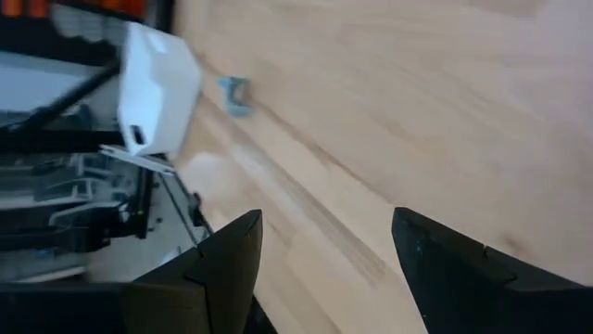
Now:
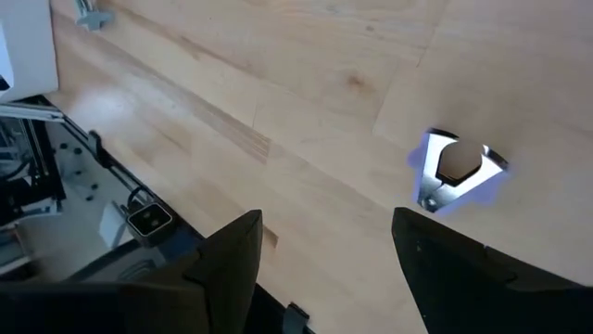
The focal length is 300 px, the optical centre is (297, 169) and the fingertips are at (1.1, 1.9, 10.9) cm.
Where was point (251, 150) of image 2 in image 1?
[362, 268]
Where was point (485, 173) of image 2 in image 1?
out of view
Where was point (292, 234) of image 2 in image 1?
out of view
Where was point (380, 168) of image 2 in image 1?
out of view
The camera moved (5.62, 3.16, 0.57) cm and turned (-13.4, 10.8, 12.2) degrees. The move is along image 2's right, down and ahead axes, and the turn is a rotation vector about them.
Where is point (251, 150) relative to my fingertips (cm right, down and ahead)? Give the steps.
In image 1: (362, 268)
Lens distortion: small
With the camera's turn undone = (362, 268) rotated by (13.4, -10.8, -12.2) degrees = (314, 184)
Parallax in x = 314 - 251 = 63 px
Pixels from centre = 314 - 297 = 17 px
Depth = (focal length × move right - pixels from centre × move ahead) / parallax = (300 × 5.62 - 17 × 0.57) / 63 = (1686 - 9.69) / 63 = 1676.31 / 63 = 26.6 cm
Right of the camera = (x - centre x) × depth / focal length = (251 - 297) × 26.6 / 300 = -4.1 cm
Down from the camera = (y - centre y) × depth / focal length = (150 - 169) × 26.6 / 300 = -1.7 cm
Offset = (right, down, depth) - fingertips = (-4.1, -1.7, 26.6) - (1.1, 1.9, 10.9) = (-5.2, -3.6, 15.7) cm
Between the fingers? no
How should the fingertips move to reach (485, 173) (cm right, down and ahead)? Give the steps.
In image 1: out of view, so can't triangulate
Depth by eye ≈ 14.8 cm
Right of the camera = (x - centre x) × depth / focal length = (485 - 297) × 14.8 / 300 = 9.3 cm
Down from the camera = (y - centre y) × depth / focal length = (173 - 169) × 14.8 / 300 = 0.2 cm
Offset = (right, down, depth) - fingertips = (9.3, 0.2, 14.8) - (1.1, 1.9, 10.9) = (8.2, -1.7, 3.9) cm
Between the fingers? no
